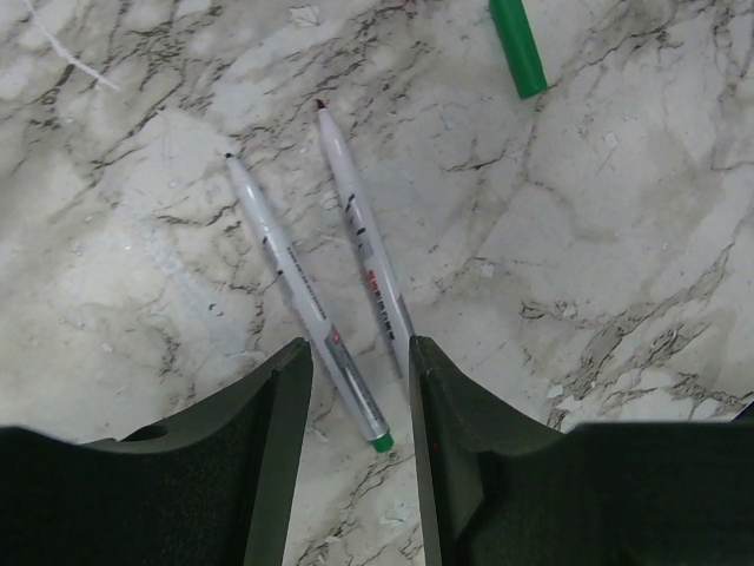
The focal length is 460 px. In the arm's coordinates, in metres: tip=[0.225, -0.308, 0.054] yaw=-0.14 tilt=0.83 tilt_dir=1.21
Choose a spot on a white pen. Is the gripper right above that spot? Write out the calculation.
White pen: at (362, 407)
Spot straight below the gripper: (341, 328)
Offset right in the image: about 0.008 m
Offset up in the image: about -0.033 m
Image right, in the arm's axes = (cos(yaw), sin(yaw)) = (cos(-0.14), sin(-0.14)) = (0.990, -0.140)
Image up, in the arm's axes = (-sin(yaw), cos(yaw)) = (0.140, 0.990)
Move = offset right * image right + offset up * image up = 0.008 * (0.990, -0.140) + (-0.033) * (0.140, 0.990) = (0.003, -0.034) m
Goal = tip + move = (0.225, -0.308) + (0.003, -0.034) = (0.228, -0.342) m
Distance to move = sqrt(0.003^2 + (-0.034)^2) = 0.034 m
Lined up (within 0.02 m)? 0.034 >= 0.02, so no
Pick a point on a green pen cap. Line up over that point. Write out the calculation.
Green pen cap: at (520, 64)
Spot straight below the gripper: (341, 328)
Offset right in the image: about 0.072 m
Offset up in the image: about 0.105 m
Image right, in the arm's axes = (cos(yaw), sin(yaw)) = (cos(-0.14), sin(-0.14)) = (0.990, -0.140)
Image up, in the arm's axes = (-sin(yaw), cos(yaw)) = (0.140, 0.990)
Move = offset right * image right + offset up * image up = 0.072 * (0.990, -0.140) + 0.105 * (0.140, 0.990) = (0.086, 0.094) m
Goal = tip + move = (0.225, -0.308) + (0.086, 0.094) = (0.311, -0.214) m
Distance to move = sqrt(0.086^2 + 0.094^2) = 0.127 m
Lined up to begin with (within 0.02 m)? 0.127 >= 0.02, so no
